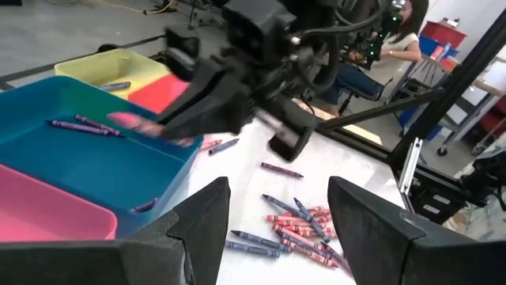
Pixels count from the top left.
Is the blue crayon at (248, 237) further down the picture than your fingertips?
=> yes
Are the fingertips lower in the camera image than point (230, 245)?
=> no
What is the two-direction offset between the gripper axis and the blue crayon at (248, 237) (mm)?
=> 20 millimetres to the left, 197 millimetres down
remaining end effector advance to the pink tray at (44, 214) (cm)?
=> 14.0 centimetres
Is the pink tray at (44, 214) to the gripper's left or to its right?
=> left
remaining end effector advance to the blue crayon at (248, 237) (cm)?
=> 20.9 centimetres
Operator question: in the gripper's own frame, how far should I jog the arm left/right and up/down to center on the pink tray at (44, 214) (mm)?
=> 243 millimetres to the left, 112 millimetres down
